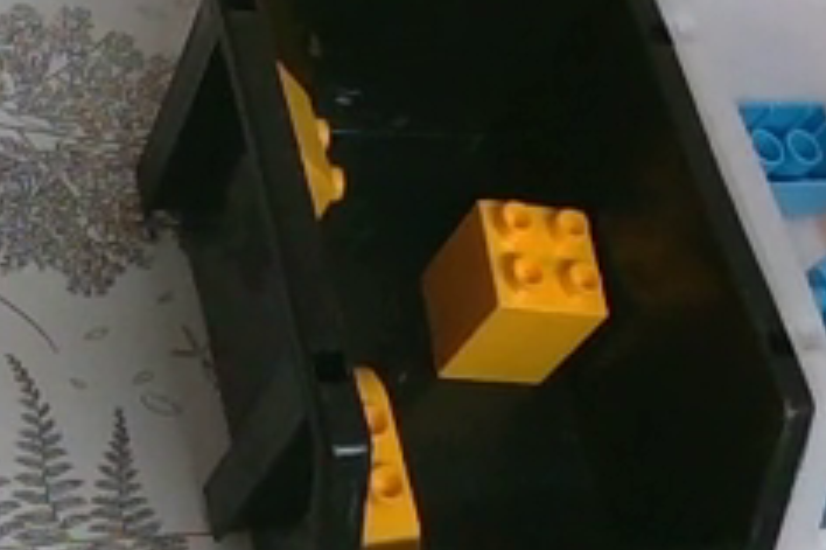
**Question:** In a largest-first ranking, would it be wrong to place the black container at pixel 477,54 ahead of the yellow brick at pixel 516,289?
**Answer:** no

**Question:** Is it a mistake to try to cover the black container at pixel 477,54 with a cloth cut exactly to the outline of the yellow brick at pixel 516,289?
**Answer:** yes

